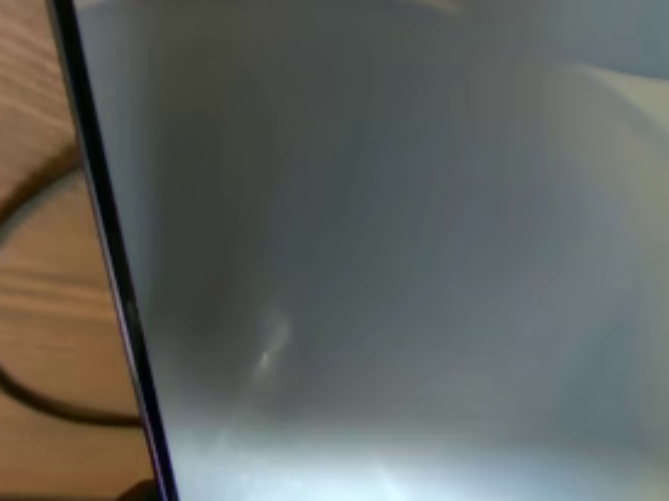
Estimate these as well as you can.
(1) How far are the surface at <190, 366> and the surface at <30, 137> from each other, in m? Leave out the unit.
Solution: 0.139
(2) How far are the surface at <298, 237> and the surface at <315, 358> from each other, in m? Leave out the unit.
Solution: 0.013
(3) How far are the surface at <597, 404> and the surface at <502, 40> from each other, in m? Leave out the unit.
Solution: 0.037
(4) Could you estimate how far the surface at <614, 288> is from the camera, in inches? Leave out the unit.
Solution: 2.7
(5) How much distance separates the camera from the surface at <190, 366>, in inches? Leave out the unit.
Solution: 3.1
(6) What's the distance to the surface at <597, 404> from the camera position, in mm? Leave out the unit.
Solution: 75
